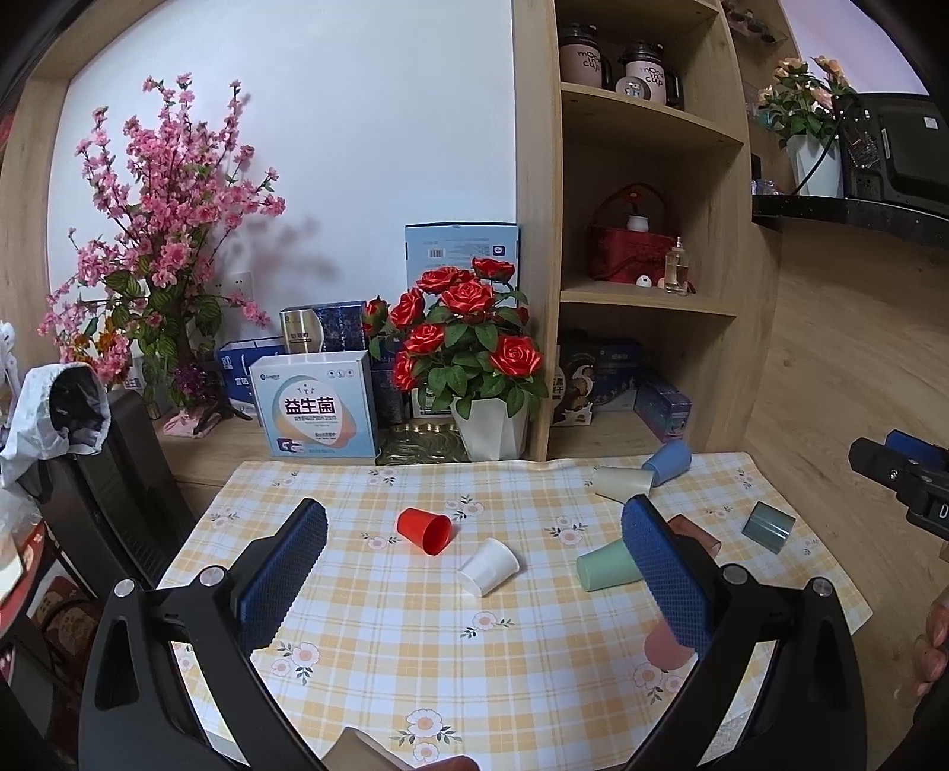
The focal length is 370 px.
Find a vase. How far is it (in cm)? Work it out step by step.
Position in the image: (492, 435)
Edges: (459, 430), (524, 429)
Size in pixels = √((524 − 459)² + (430 − 429)²) = 65 px
True size ≈ 13.0 cm
Depth = focal length × true size ÷ size in pixels = 370 × 13.0 ÷ 65 = 74.0 cm
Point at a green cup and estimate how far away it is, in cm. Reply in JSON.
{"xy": [604, 569], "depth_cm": 42.2}
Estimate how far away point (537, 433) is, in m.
0.703
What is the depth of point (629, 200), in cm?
72.5
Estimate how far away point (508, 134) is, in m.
0.761
